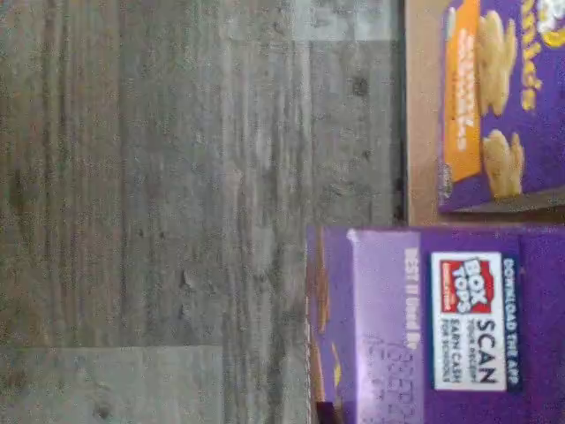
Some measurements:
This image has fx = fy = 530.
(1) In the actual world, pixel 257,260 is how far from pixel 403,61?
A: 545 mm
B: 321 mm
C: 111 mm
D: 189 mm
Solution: D
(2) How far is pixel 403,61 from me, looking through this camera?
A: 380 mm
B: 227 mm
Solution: A
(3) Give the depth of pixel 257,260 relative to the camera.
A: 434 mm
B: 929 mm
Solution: A
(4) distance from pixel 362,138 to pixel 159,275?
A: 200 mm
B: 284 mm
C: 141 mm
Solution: A
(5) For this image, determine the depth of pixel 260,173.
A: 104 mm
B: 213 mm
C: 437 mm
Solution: C
